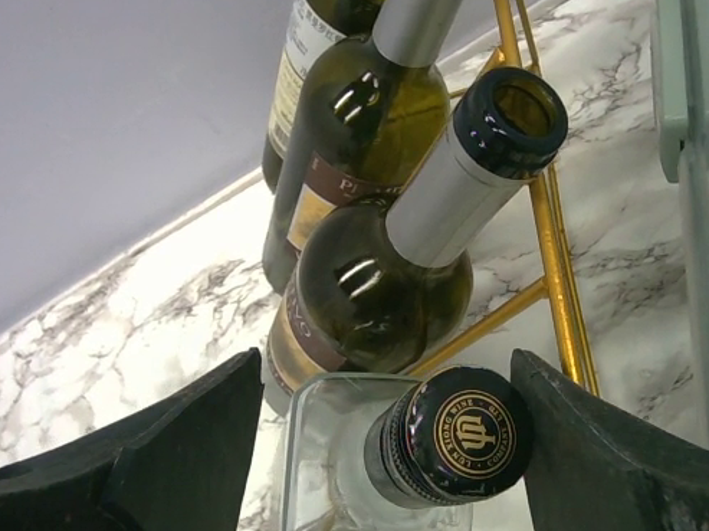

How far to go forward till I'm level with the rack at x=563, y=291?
0.015 m

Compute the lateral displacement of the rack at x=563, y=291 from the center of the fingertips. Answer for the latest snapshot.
0.047 m right

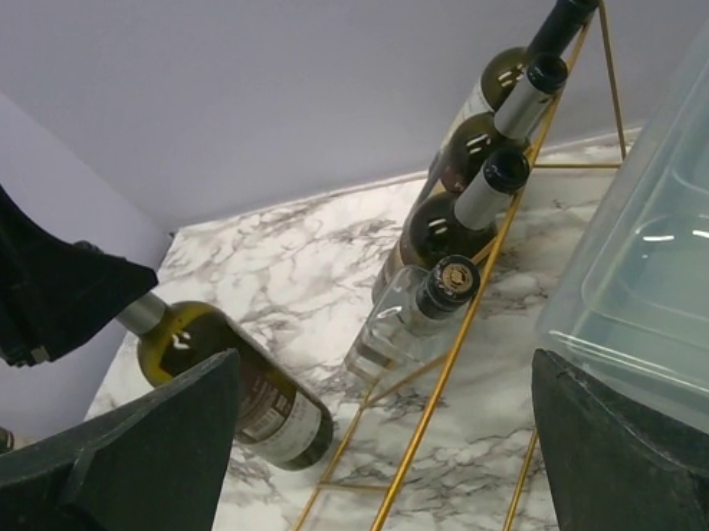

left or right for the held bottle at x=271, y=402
left

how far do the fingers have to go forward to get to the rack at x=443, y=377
0.090 m

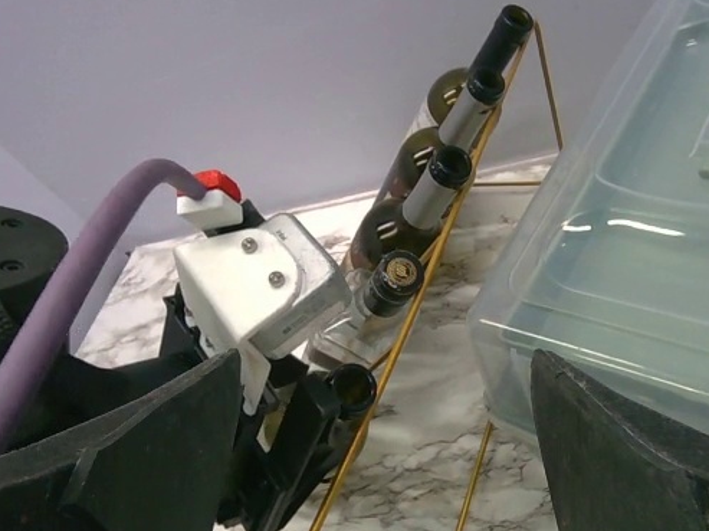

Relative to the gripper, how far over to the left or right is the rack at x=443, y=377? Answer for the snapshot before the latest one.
0.028 m right

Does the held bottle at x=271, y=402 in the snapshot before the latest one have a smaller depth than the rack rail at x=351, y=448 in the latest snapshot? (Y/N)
N

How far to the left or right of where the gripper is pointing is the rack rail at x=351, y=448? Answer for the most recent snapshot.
0.023 m left

